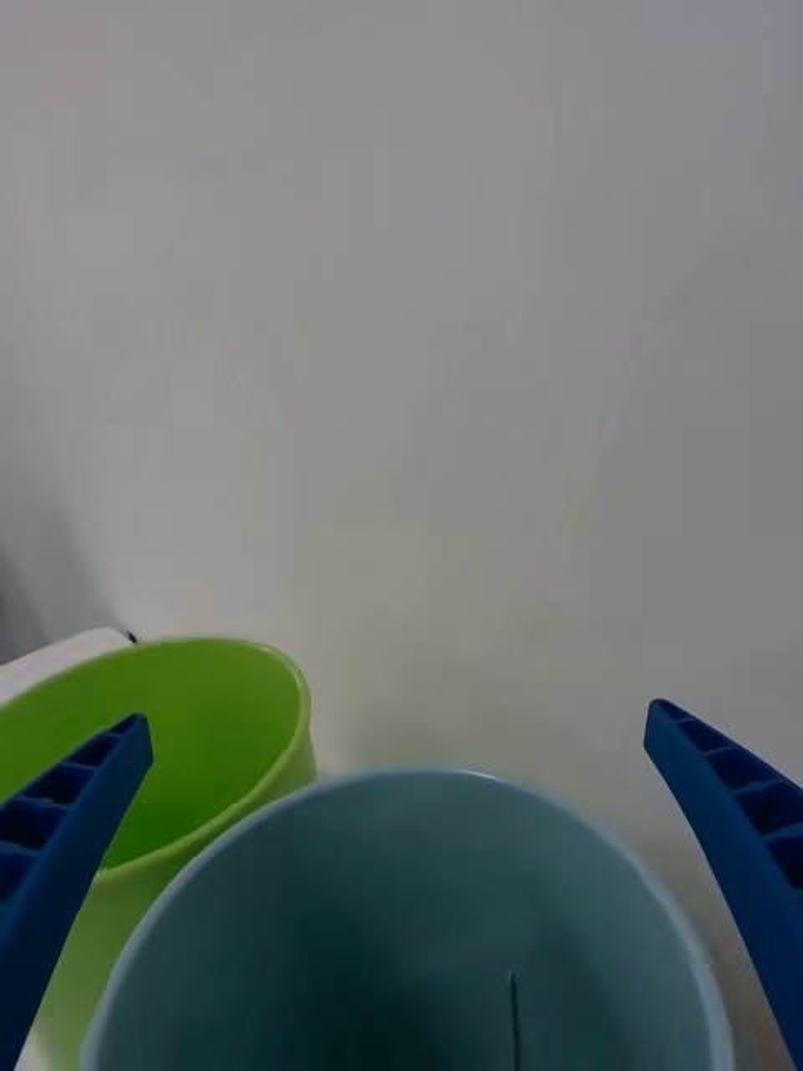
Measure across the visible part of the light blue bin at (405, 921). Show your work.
True size ≈ 16.0 cm
Edges: (143, 921), (685, 921)
Size in pixels = 685 - 143 = 542 px
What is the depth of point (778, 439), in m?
0.219
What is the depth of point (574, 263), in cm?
24.6
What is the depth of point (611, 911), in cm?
21.2
